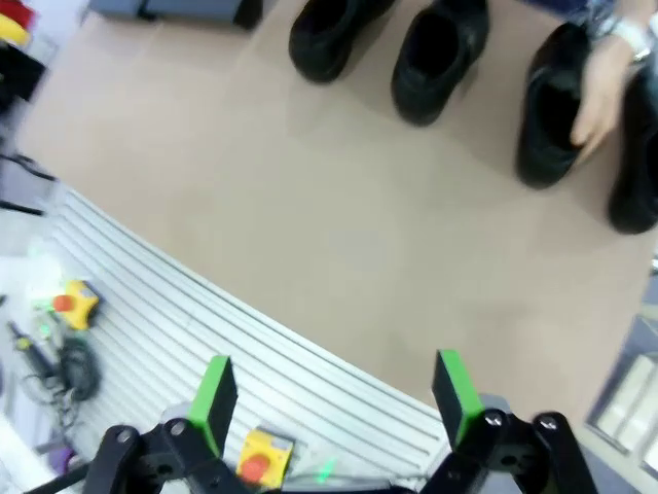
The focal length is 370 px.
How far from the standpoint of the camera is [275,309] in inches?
18.41

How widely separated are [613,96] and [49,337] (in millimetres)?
1063

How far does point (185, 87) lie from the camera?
0.528m

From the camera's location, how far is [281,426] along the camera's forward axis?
1.935 feet

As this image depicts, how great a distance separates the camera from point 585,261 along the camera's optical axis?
39.1 cm

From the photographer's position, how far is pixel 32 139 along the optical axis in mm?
617

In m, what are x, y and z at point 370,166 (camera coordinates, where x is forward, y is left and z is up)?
(0.457, -0.052, 0.108)

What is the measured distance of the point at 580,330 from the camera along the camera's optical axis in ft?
1.266

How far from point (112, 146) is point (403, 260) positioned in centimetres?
50.9

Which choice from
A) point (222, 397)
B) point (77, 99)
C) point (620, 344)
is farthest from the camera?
point (77, 99)

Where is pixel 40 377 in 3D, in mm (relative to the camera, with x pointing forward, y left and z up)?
(673, 691, -297)

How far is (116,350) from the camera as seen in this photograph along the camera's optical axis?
674 mm

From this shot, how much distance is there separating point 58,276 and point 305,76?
690 millimetres

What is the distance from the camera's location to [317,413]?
0.579 metres

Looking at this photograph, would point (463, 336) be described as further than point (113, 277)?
No

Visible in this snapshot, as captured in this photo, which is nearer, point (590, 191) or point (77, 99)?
point (590, 191)

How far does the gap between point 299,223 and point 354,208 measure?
71mm

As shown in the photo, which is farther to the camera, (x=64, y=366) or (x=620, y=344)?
(x=64, y=366)

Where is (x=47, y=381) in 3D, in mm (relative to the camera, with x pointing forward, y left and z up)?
(674, 667, -303)

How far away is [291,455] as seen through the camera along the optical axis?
1.834ft

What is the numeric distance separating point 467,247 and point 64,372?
83.8cm

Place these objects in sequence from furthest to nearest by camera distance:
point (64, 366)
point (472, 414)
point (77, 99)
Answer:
1. point (64, 366)
2. point (77, 99)
3. point (472, 414)

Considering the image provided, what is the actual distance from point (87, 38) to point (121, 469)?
2.944ft
